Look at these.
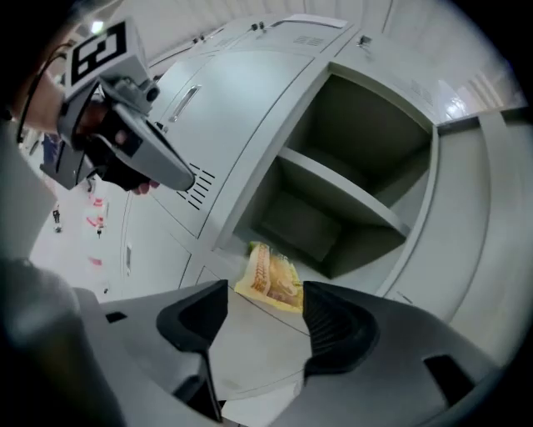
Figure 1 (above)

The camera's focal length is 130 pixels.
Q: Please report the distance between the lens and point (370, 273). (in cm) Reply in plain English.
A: The picture puts point (370, 273) at a depth of 20.6cm.
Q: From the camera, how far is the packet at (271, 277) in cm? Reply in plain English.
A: The distance from the camera to the packet at (271, 277) is 16.2cm.
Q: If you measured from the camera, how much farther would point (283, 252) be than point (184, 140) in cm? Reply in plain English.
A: The depth of point (283, 252) exceeds that of point (184, 140) by 19.3cm.
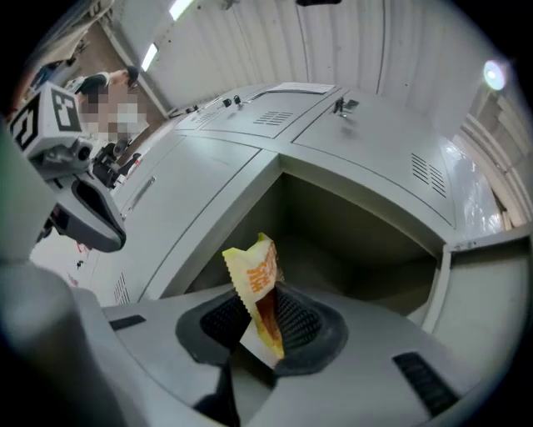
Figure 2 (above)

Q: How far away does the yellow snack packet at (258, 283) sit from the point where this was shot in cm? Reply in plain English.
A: The yellow snack packet at (258, 283) has a depth from the camera of 9.1cm.
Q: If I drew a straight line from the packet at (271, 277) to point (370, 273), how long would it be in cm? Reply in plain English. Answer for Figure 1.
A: The real-world distance between the packet at (271, 277) and point (370, 273) is approximately 21.9cm.
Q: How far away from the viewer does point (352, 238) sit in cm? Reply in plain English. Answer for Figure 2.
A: Measured from the camera, point (352, 238) is 23.2cm away.
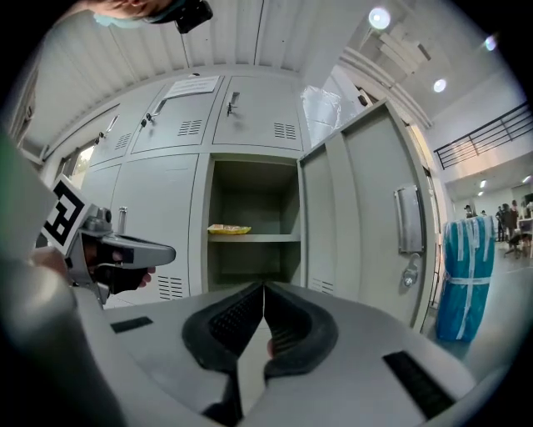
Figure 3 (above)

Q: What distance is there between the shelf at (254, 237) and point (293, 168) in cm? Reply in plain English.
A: The estimated distance from point (293, 168) to the shelf at (254, 237) is 26.5cm.
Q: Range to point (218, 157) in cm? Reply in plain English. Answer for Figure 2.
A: The camera is separated from point (218, 157) by 19.0cm.
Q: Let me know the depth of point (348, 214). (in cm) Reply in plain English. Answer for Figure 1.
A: The range from the camera to point (348, 214) is 34.8cm.
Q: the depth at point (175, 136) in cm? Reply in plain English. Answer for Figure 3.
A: The distance between the lens and point (175, 136) is 28.5cm.
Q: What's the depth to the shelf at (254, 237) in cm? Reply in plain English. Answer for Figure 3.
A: The shelf at (254, 237) appears at a camera distance of 33.4cm.
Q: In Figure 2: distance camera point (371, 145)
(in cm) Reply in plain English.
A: The estimated depth of point (371, 145) from the camera is 13.7cm.
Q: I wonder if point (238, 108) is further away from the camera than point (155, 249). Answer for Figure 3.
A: yes
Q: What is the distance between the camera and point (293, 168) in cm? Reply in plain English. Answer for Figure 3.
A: Measured from the camera, point (293, 168) is 41.2cm away.
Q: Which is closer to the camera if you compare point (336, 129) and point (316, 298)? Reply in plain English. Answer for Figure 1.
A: Looking at point (336, 129) and point (316, 298), what sits nearer the lens is point (316, 298).
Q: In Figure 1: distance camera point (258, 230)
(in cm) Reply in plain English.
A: Point (258, 230) is at a depth of 46.4cm.
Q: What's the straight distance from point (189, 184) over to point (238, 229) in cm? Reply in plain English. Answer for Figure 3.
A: Point (238, 229) lies at a distance from point (189, 184) of about 16.6cm.
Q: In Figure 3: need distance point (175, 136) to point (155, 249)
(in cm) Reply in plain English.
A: In the real scene, point (175, 136) and point (155, 249) are separated by 34.2cm, point to point.
